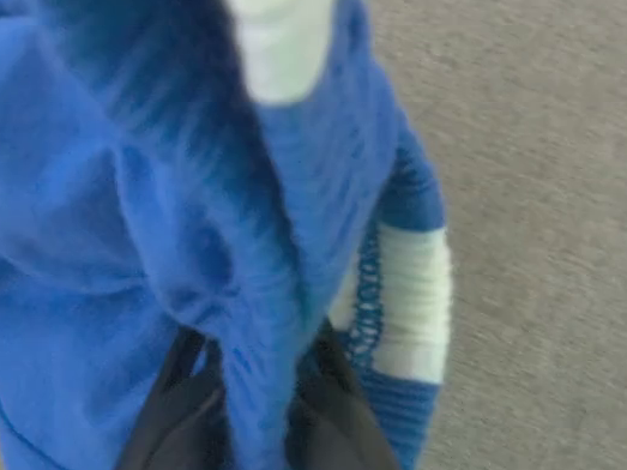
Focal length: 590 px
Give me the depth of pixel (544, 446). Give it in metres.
0.174
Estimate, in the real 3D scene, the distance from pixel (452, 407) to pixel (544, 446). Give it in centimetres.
2.8
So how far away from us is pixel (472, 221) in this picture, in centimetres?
17.5
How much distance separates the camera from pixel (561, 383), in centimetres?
17.5
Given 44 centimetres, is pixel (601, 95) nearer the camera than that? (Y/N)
Y.
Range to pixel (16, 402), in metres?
0.132
